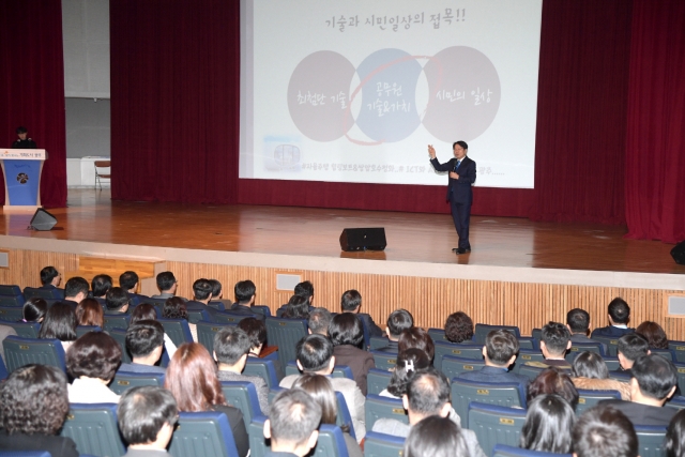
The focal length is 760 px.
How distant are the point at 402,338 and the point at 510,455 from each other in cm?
158

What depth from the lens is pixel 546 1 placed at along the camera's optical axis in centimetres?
1117

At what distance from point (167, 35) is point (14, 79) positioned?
9.36 feet

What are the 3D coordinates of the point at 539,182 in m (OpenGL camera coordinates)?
(3.02, 0.70, -11.62)

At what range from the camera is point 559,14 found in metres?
11.2

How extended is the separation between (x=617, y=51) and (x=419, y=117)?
3.00m

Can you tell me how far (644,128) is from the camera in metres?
9.27

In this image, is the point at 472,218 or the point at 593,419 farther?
the point at 472,218

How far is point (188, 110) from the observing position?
47.3 feet

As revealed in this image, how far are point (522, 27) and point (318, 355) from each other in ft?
29.6

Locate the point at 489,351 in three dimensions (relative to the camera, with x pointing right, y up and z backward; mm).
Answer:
(684, -572, -3537)

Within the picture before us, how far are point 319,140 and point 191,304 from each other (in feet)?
23.2

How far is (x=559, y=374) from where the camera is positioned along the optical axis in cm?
285

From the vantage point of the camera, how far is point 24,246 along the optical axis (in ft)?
28.3

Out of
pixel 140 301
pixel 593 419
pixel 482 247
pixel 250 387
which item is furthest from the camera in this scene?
pixel 482 247

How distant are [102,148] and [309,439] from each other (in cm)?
1708

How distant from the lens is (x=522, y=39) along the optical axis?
11.1 meters

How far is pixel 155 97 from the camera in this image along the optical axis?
14.7m

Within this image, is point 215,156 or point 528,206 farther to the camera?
point 215,156

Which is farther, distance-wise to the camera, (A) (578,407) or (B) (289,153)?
(B) (289,153)

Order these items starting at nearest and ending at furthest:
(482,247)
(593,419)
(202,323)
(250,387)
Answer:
(593,419), (250,387), (202,323), (482,247)

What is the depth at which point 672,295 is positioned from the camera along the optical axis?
6.48m

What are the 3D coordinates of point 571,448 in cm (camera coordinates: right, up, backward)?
(69, -67, -231)
